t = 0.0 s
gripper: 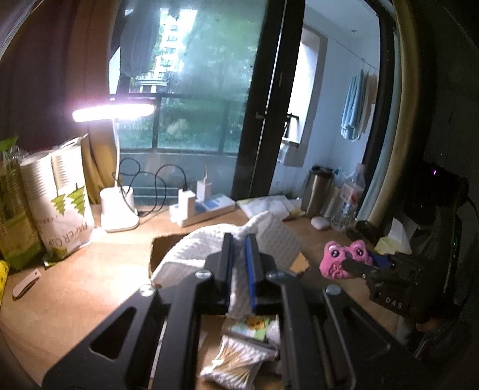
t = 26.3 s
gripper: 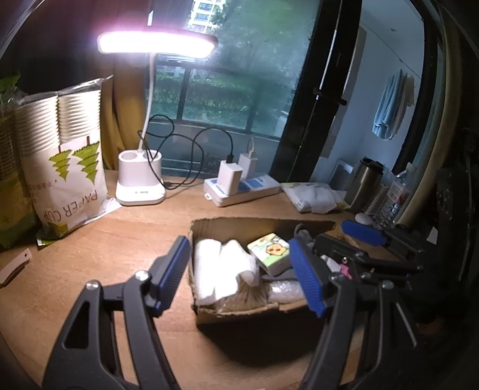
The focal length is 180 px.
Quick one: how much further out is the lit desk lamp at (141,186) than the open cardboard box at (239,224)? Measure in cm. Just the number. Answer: 7.6
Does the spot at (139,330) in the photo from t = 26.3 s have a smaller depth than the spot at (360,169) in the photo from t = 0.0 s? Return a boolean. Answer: true
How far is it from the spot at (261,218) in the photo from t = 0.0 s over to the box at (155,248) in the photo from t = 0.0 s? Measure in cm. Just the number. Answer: 23.9
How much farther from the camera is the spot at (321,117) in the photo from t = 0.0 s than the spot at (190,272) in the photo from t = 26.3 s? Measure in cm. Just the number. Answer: 195.2
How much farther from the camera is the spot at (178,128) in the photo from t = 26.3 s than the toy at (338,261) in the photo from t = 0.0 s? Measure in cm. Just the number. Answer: 26.2
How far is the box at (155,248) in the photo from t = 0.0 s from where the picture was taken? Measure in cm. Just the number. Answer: 29.5
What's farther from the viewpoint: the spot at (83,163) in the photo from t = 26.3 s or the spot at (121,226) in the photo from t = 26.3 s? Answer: spot at (121,226) in the photo from t = 26.3 s
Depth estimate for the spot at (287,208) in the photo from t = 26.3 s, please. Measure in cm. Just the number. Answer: 43.3
